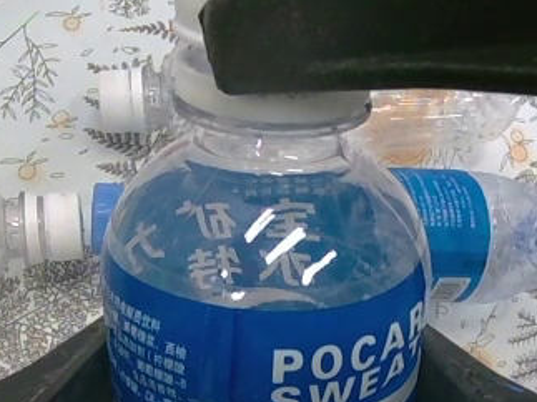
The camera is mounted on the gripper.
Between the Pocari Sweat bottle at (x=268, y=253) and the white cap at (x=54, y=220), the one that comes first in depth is the Pocari Sweat bottle.
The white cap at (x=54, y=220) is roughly 2.3 cm across.
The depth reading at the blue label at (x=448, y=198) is 29.8 cm.
